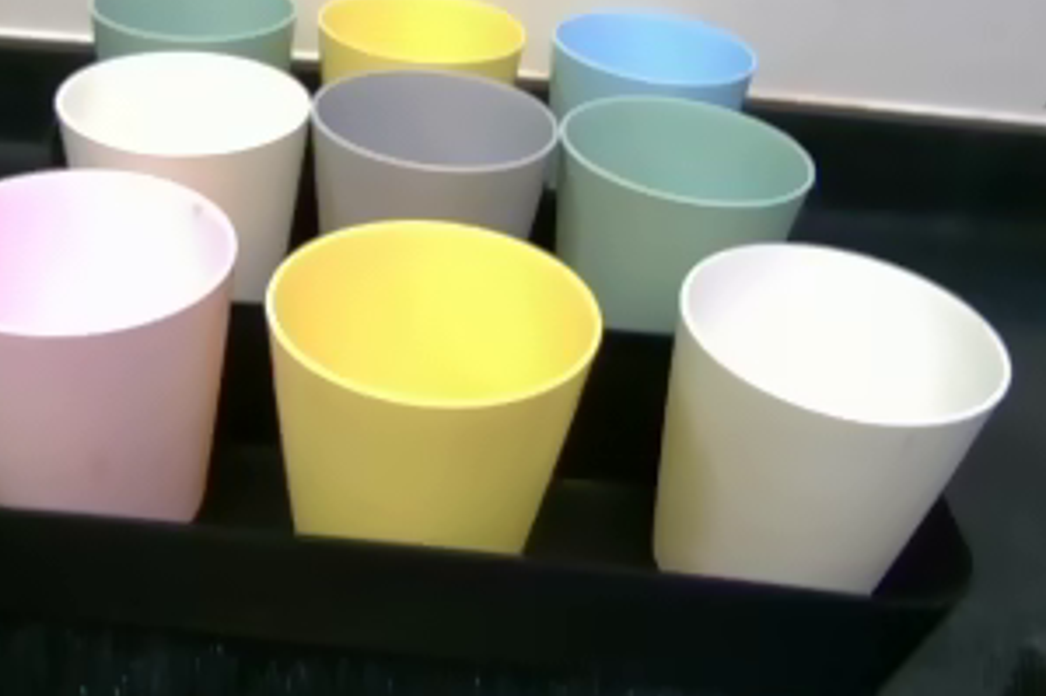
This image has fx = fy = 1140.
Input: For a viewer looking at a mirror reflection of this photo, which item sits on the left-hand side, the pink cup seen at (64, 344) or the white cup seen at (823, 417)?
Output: the white cup
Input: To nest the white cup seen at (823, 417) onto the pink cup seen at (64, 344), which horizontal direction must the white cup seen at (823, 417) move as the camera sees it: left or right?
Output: left
